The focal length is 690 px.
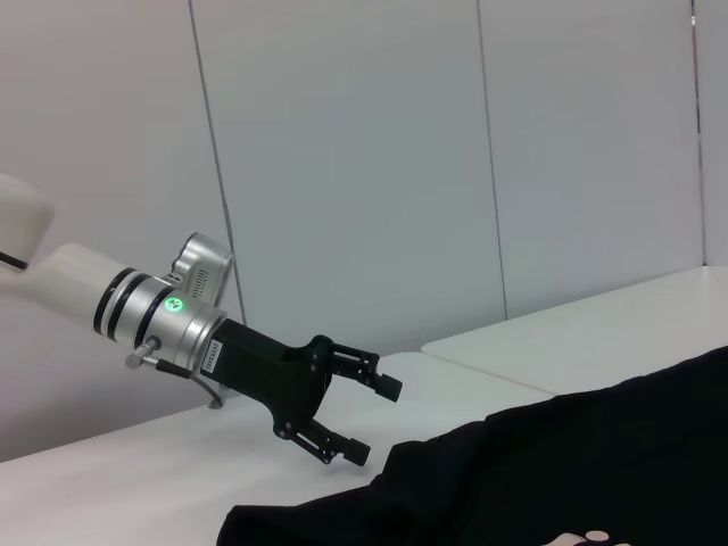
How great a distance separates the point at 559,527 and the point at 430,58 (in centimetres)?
65.9

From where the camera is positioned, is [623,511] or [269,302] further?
[269,302]

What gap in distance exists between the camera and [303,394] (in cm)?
53.7

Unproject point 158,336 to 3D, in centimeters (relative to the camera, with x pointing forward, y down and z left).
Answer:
(53.8, 4.7, 16.5)

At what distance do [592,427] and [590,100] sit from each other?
608 mm

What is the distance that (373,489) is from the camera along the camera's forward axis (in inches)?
20.26

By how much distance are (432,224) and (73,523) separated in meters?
0.587

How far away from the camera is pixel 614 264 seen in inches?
43.41

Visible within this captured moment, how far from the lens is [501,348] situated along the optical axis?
872 millimetres

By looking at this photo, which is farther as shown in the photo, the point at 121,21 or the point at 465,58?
the point at 465,58

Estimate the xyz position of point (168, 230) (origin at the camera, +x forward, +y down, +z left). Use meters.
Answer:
(0.823, -0.053, 0.240)

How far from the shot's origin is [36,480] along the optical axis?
0.648m

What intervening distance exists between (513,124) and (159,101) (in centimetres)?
48.6

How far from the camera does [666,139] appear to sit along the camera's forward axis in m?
1.104

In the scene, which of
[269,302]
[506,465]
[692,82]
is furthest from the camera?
[692,82]

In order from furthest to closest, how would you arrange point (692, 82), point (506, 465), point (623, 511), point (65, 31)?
point (692, 82), point (65, 31), point (506, 465), point (623, 511)

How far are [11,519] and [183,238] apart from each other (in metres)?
0.363

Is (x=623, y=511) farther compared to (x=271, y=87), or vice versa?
(x=271, y=87)

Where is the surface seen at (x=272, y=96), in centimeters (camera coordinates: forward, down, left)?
(85.3, -22.1, 12.1)

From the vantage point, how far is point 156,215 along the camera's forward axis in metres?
0.816

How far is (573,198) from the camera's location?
3.455 ft

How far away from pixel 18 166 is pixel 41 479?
335 millimetres

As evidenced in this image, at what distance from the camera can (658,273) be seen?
1.141 meters
